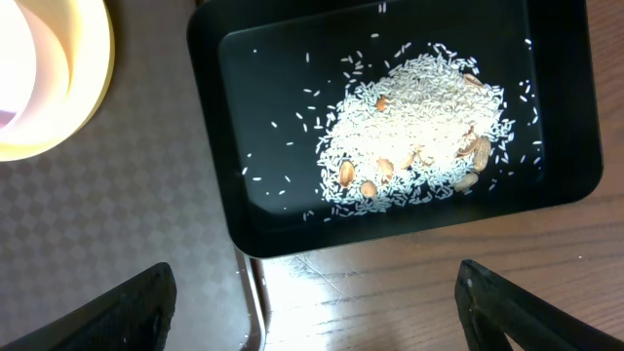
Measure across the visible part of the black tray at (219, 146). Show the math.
Real span: about 27.4 cm
Edges: (208, 132), (594, 90)
Span in pixels = sqrt((594 - 208)^2 + (132 - 90)^2) = 388 px
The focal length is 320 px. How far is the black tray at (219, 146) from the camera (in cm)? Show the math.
Depth = focal length * real span / span in pixels = 320 * 27.4 / 388 = 22.6 cm
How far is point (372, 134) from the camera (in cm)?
25.7
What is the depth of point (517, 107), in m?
0.256
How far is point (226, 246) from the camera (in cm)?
27.0
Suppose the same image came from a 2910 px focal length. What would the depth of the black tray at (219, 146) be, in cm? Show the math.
Depth = focal length * real span / span in pixels = 2910 * 27.4 / 388 = 205.5 cm
